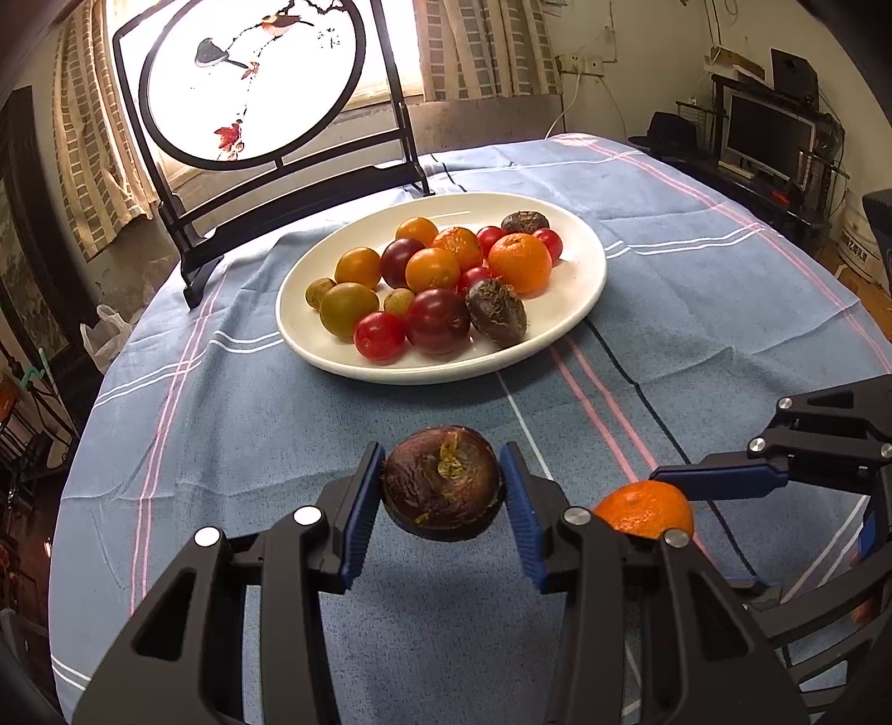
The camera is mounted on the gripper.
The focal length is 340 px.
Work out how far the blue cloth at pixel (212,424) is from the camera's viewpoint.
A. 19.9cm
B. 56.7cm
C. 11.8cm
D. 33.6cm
A
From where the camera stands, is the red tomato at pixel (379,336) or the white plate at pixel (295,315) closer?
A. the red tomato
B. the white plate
A
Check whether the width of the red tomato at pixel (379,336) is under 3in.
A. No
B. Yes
B
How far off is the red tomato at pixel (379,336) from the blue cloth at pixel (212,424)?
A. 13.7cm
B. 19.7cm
A
